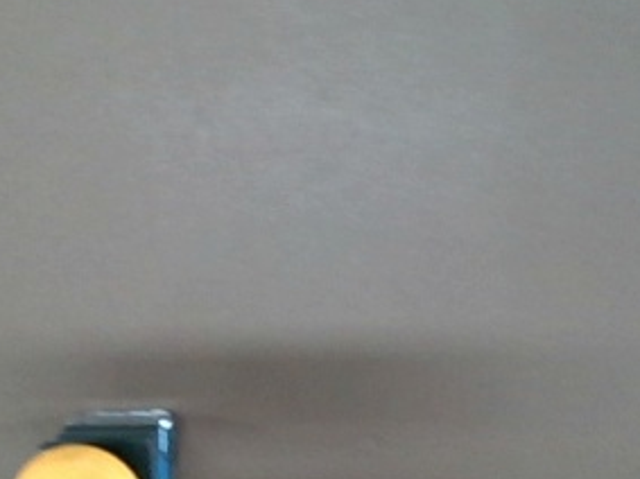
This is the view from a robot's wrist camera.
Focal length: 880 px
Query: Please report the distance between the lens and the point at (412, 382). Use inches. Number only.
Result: 12.4
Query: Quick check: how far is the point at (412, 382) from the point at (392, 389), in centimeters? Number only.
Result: 0.8
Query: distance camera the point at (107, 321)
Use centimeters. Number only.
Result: 31.2
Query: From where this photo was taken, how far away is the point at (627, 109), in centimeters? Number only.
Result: 31.6
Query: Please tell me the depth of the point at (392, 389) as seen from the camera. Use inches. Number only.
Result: 12.4
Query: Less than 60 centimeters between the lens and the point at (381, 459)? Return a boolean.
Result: true
